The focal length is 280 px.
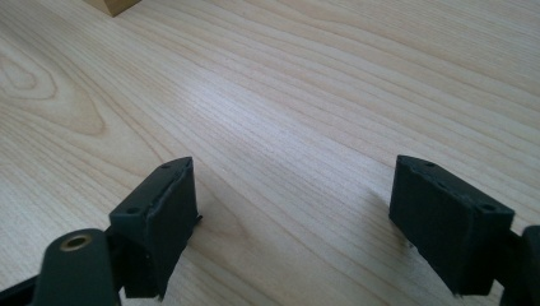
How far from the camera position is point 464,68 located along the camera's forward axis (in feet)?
0.450

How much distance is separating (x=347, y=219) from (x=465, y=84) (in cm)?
9.2

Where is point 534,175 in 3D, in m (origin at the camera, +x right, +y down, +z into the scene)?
(0.104, 0.009, 0.109)

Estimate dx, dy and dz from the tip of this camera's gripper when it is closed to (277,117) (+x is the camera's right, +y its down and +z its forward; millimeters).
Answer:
(-5, -22, 12)

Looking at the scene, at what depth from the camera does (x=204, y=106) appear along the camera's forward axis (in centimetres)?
12.8

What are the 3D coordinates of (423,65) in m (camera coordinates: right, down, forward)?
(0.078, -0.044, 0.140)

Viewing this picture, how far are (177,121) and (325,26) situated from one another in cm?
9.9

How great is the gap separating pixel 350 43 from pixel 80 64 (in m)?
0.142

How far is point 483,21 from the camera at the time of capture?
0.157 m

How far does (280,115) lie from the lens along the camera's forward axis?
0.410 feet

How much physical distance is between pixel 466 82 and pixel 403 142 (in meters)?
0.051

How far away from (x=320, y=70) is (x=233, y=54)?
0.151 feet

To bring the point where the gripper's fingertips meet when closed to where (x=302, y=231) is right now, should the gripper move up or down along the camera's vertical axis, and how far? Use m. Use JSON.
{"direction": "down", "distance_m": 0.022}

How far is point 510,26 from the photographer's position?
0.154 meters

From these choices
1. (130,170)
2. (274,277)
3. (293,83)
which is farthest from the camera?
(293,83)

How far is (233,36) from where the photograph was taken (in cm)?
15.3

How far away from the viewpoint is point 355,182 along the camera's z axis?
108 mm

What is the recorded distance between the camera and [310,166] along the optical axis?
0.368 feet

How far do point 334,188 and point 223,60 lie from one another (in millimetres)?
86

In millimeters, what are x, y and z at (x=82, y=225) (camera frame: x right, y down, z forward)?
(-69, 27, 101)

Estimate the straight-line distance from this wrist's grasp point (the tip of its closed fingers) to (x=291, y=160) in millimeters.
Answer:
4

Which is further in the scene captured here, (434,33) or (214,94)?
(434,33)

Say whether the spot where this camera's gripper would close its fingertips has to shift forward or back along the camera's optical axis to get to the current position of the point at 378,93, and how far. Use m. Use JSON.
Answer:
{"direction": "forward", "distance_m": 0.018}

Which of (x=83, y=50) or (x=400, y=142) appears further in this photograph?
(x=83, y=50)

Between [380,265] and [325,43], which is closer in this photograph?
[380,265]

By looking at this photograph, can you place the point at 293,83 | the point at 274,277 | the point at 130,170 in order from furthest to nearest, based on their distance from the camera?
the point at 293,83 > the point at 130,170 > the point at 274,277

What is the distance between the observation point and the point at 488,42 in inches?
5.79
